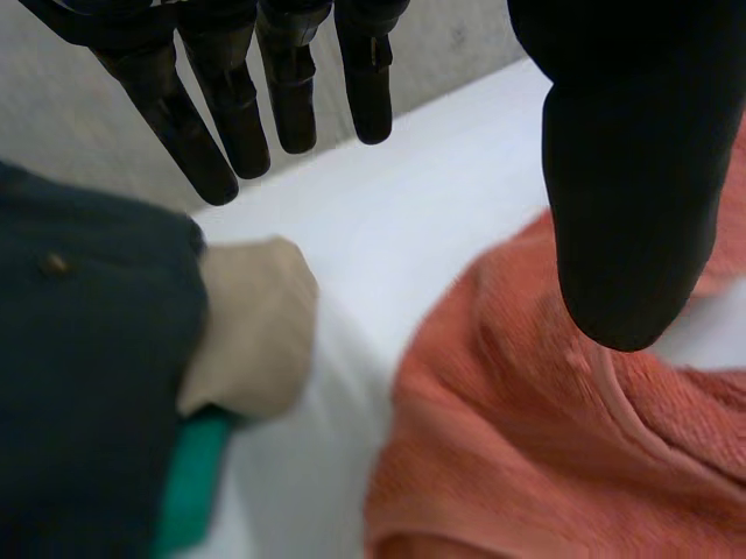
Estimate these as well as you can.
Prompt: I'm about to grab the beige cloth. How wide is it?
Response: Somewhere near 69 mm.

